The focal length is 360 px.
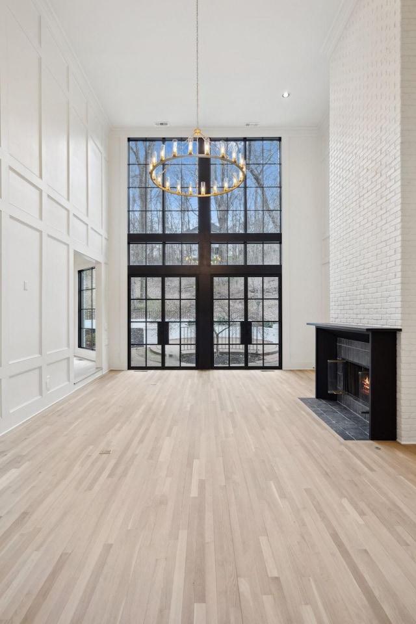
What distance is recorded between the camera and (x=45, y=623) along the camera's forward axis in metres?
1.50

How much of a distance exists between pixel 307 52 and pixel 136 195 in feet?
14.8

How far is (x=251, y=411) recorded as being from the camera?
16.0 feet

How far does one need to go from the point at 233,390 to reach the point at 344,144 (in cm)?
413

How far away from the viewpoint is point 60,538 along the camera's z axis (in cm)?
207

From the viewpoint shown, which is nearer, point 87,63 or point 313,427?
point 313,427

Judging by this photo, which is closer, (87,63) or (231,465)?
(231,465)

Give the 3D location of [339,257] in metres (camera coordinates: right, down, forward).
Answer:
(1.93, -0.80, 5.36)

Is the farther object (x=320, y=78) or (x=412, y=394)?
(x=320, y=78)

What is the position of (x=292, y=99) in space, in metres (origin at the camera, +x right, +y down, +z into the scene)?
(1.73, -4.32, 7.43)

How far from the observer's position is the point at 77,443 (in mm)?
3635

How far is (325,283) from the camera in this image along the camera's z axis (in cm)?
840

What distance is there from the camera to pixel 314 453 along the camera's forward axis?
11.1ft

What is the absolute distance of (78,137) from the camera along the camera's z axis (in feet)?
21.2

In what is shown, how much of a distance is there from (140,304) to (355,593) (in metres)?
7.44

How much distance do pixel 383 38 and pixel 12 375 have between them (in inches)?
221

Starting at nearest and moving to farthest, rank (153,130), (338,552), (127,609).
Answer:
(127,609) < (338,552) < (153,130)

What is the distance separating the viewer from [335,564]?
185cm

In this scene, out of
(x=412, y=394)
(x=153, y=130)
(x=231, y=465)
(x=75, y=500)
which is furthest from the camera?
(x=153, y=130)

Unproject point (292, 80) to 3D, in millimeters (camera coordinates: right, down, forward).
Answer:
(1569, -4319, 6801)

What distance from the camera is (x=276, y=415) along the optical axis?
15.2 ft

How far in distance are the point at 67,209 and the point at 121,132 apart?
147 inches

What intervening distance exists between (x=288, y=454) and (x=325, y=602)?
1759 millimetres
